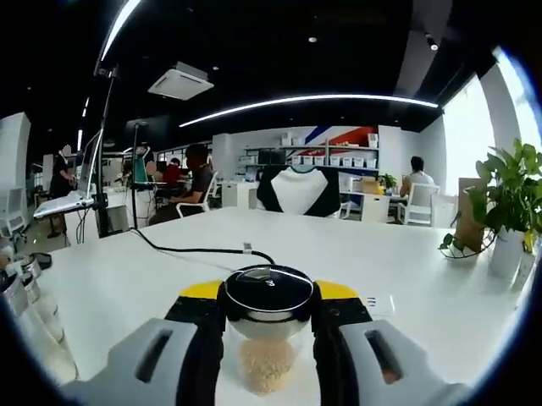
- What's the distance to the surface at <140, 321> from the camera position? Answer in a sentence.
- It's roughly 15.7 centimetres from the lens.
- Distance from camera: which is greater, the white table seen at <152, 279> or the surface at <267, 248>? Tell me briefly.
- the surface at <267, 248>
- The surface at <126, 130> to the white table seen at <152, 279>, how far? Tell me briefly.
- Close to 205.4 centimetres.
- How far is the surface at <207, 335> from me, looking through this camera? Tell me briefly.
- Estimated at 5.4 centimetres.
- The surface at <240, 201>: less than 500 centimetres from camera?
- yes
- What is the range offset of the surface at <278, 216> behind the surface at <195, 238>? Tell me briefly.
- Around 34.0 centimetres deeper.
